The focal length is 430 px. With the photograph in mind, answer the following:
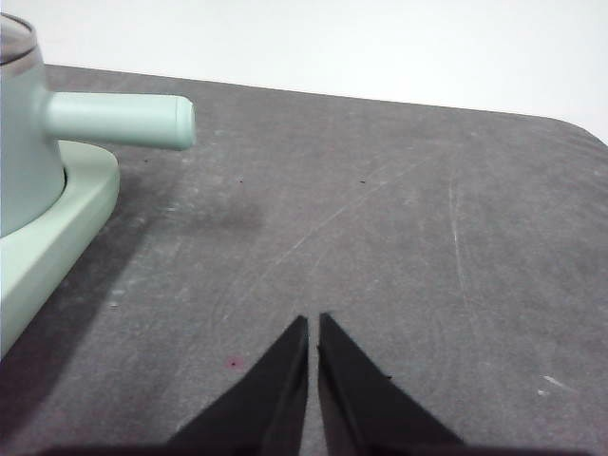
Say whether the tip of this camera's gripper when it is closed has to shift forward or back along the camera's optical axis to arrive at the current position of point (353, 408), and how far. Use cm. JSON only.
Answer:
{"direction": "back", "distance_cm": 4.8}

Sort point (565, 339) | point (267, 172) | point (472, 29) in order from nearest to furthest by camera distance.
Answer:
point (565, 339)
point (267, 172)
point (472, 29)

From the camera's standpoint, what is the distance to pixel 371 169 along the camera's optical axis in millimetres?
485

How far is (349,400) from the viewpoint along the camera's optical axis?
0.255ft

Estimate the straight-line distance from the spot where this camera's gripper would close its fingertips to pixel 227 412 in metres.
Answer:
0.051

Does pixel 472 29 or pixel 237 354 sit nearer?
pixel 237 354

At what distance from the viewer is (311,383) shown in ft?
0.803

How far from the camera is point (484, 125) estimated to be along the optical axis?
65.2 centimetres

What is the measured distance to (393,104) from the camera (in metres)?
0.691

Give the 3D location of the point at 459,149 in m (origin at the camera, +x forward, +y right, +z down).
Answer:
(0.562, 0.193, -0.101)

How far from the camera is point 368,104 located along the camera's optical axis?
2.237 feet

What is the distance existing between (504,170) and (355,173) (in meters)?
0.191

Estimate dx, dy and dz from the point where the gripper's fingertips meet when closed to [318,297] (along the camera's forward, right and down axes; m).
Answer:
(0.180, 0.004, 0.021)

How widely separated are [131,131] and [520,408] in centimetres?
27.2

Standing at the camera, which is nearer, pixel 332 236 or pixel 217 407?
pixel 217 407

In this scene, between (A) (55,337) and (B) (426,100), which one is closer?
(A) (55,337)

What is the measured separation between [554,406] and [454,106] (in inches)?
22.14

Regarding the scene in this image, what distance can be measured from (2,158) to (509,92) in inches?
27.62

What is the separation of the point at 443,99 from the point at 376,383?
69.7 cm

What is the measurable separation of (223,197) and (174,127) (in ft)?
0.519

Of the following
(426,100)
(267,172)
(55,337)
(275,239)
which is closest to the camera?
(55,337)

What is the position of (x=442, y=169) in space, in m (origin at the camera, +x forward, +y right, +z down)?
(0.505, 0.154, -0.067)

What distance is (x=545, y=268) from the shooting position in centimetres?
36.0

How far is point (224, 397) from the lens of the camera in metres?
0.079

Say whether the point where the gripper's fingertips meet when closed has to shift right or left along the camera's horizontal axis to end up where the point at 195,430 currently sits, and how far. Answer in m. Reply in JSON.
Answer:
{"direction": "left", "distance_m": 0.020}

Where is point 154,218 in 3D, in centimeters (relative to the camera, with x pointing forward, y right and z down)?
(36.2, -13.3, -0.7)

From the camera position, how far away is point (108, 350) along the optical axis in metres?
0.249
